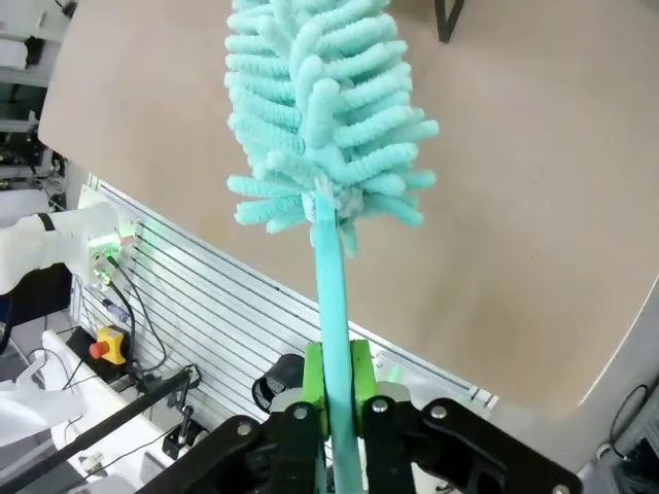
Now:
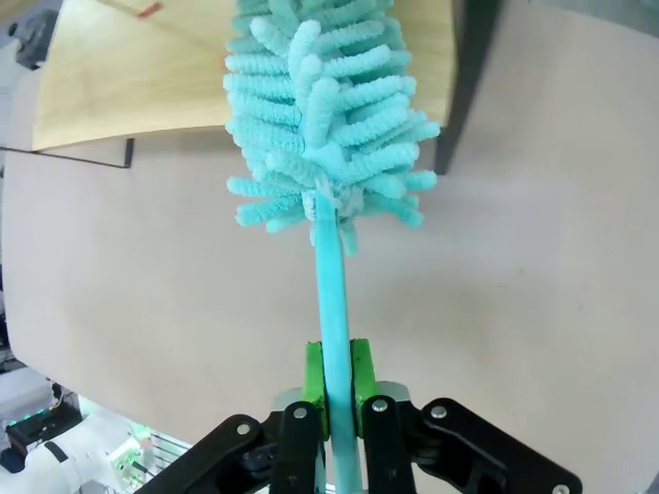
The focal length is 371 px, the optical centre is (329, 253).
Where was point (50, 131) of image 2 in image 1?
out of view
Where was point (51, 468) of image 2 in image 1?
[37, 231]
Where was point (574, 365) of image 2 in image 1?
[516, 237]
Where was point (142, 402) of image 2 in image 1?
[143, 177]
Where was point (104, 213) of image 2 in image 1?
[171, 18]
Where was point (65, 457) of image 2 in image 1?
[52, 227]
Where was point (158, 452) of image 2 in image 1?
[134, 252]
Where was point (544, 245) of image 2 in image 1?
[513, 121]
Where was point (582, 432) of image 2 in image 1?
[509, 312]
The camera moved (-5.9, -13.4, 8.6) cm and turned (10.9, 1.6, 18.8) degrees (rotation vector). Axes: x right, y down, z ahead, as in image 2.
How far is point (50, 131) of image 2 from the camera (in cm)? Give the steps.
Match in image 1: out of view, so can't triangulate
Estimated depth ≈ 28.2 cm
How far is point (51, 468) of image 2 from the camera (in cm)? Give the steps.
Match in image 1: (37, 231)
Lens distortion: too large to triangulate
Estimated depth ≈ 45.3 cm
